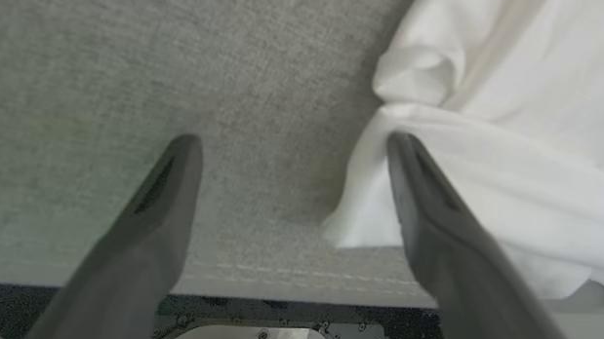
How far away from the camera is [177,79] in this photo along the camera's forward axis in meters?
0.11

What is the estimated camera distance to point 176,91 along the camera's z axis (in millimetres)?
109

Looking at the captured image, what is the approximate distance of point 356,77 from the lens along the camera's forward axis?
0.429 feet

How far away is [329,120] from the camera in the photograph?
0.440 ft

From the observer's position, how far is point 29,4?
0.281 ft

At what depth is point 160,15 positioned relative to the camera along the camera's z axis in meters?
0.10

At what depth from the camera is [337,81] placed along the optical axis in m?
0.13

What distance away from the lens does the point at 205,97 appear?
113mm
